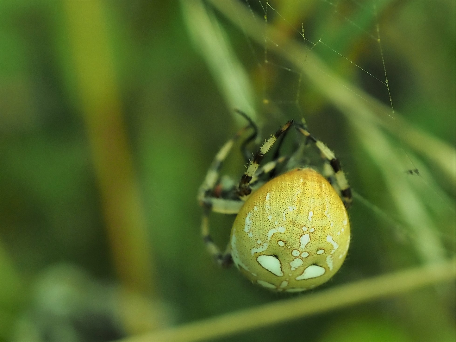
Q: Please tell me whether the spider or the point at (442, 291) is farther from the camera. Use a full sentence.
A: Comparing the spider with the point at (442, 291), the object at greater depth is the point at (442, 291).
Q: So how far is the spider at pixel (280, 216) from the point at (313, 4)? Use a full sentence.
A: As the crow flies, the spider at pixel (280, 216) to the point at (313, 4) is 3.5 centimeters.
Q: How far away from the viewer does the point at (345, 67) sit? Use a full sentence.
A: From where the picture was taken, the point at (345, 67) is about 7.7 centimeters away.
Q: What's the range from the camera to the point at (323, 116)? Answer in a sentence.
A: The distance from the camera to the point at (323, 116) comes out to 8.3 centimeters.
